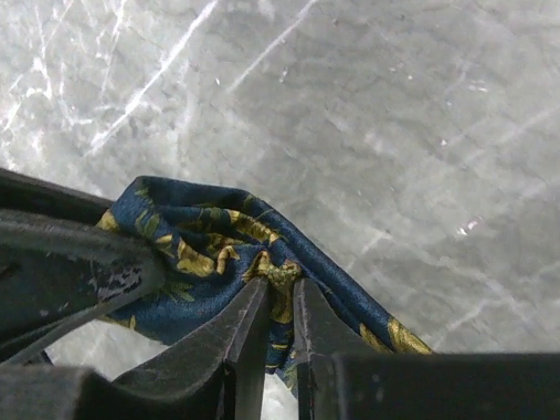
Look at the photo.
Q: So how far away from us is pixel (463, 138) in this picture, in inches? Leave out the unit.
A: 4.9
Q: Tell me the distance from the viewpoint to pixel (558, 118). I need it in inches. Leave out the unit.
A: 4.3
Q: Straight-line distance, pixel (140, 27) to pixel (288, 277), in inches? Leave out the unit.
A: 4.9
Q: What is the depth value of pixel (288, 277), in inches? Leave out the unit.
A: 5.6
Q: How far is pixel (381, 318) from me, looking through this camera, in inches? Leave out the unit.
A: 5.3
Q: how far away is pixel (140, 27) from the camera in this shot
I need it in inches. Leave out the unit.
A: 7.8
